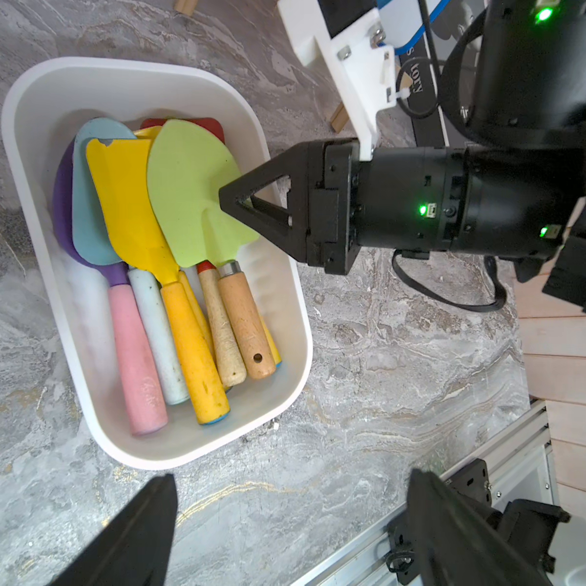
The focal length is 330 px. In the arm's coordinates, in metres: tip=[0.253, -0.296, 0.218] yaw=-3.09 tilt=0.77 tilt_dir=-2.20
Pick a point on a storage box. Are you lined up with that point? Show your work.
Storage box: pixel (157, 441)
Spot straight below the gripper: (170, 394)
Error right in the picture ≈ -0.010 m
Error up in the picture ≈ -0.026 m
Picture right, in the arm's axes = (cos(yaw), sin(yaw)) = (cos(-3.09), sin(-3.09)) = (-0.999, -0.052)
Picture up, in the arm's axes = (-sin(yaw), cos(yaw)) = (0.052, -0.999)
Move = error right * picture right + error up * picture up = -0.010 * (-0.999, -0.052) + (-0.026) * (0.052, -0.999) = (0.009, 0.026) m
Goal = tip + move = (0.253, -0.296) + (0.009, 0.026) = (0.262, -0.270) m
Distance to move = sqrt(0.009^2 + 0.026^2) = 0.028 m
Lined up (within 0.02 m)? 0.028 >= 0.02, so no
